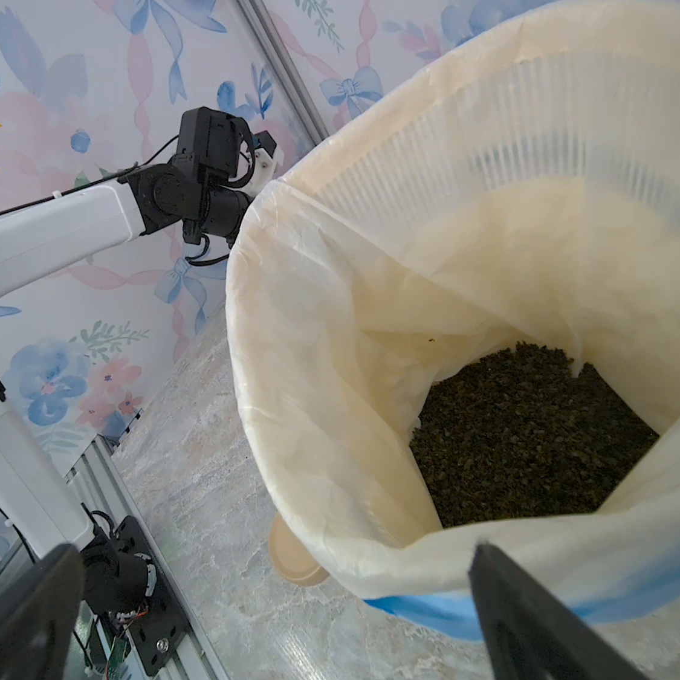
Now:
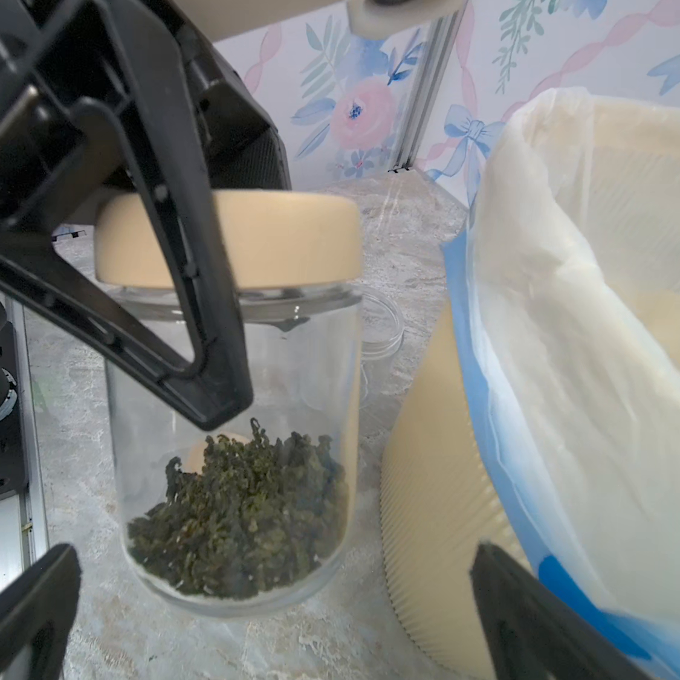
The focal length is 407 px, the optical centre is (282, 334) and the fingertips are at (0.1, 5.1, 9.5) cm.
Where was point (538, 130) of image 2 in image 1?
[264, 230]
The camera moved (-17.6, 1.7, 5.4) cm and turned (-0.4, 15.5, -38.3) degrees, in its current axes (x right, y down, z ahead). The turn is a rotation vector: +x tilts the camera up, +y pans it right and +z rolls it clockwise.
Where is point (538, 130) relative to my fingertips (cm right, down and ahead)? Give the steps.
In image 1: (264, 230)
Lens distortion: small
Without the rotation = (264, 230) rotated by (0.4, -15.5, 38.3) degrees = (231, 200)
Shift in x = 231 − 538 = -307 px
Pixels from centre = 231 − 282 = -51 px
Depth = (focal length × move right − pixels from centre × move ahead) ÷ shift = (407 × (-17.6) − (-51) × 5.4) ÷ (-307) = (-7163.2 − (-275.4)) ÷ (-307) = -6887.8 ÷ (-307) = 22.4 cm
Right of the camera ≈ 14.2 cm
Down from the camera ≈ -10.5 cm
From the fingertips = (right, down, depth) − fingertips = (14.2, -10.5, 22.4) − (0.1, 5.1, 9.5) = (14.1, -15.6, 12.9) cm
Between the fingers? no
